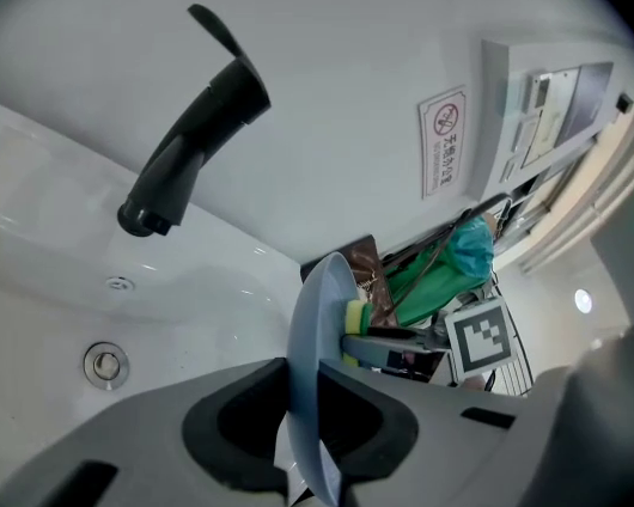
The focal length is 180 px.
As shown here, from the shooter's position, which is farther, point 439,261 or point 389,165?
point 439,261

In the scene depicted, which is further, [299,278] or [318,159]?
[299,278]

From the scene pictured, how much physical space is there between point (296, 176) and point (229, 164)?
10.6cm

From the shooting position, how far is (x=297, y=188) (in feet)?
0.997

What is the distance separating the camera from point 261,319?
30.4 cm

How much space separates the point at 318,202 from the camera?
1.145ft

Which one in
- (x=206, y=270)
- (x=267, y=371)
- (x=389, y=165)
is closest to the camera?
(x=267, y=371)

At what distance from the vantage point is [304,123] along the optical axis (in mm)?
220

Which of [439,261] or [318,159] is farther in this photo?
[439,261]

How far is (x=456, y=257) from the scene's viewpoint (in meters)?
0.570

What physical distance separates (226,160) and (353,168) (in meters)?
0.208

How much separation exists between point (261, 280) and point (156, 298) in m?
0.176

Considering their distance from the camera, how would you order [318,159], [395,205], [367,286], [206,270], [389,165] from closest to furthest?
[206,270], [318,159], [389,165], [395,205], [367,286]

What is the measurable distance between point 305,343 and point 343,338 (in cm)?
13.2

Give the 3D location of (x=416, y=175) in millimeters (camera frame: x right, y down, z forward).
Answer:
(221, -174, 368)

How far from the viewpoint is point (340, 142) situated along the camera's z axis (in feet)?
0.858

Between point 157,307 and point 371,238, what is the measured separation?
0.491m

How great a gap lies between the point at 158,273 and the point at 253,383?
177 mm

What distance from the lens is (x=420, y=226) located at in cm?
52.6

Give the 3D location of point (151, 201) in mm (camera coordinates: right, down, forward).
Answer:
(-70, -25, 58)

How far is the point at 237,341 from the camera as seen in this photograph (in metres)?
0.282

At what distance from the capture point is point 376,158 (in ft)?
1.001

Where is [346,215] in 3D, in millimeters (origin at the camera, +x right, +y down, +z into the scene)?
(67, -85, 408)
